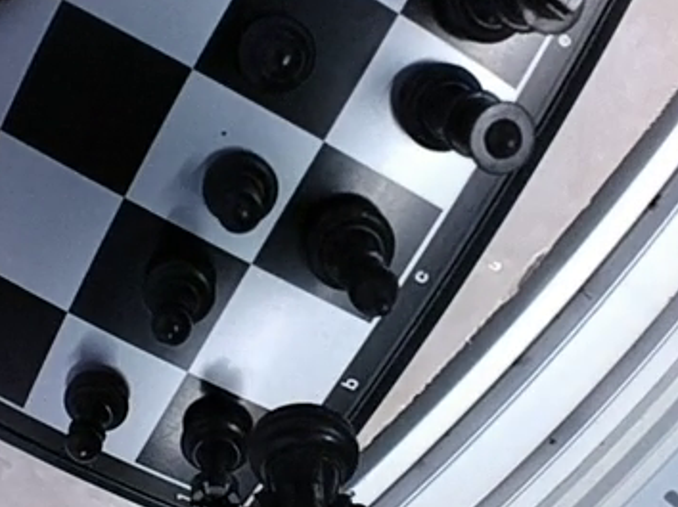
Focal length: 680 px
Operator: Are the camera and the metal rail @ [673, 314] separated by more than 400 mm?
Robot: No
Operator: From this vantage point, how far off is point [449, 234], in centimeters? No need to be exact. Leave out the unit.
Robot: 15
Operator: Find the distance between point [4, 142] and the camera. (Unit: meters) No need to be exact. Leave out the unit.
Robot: 0.13
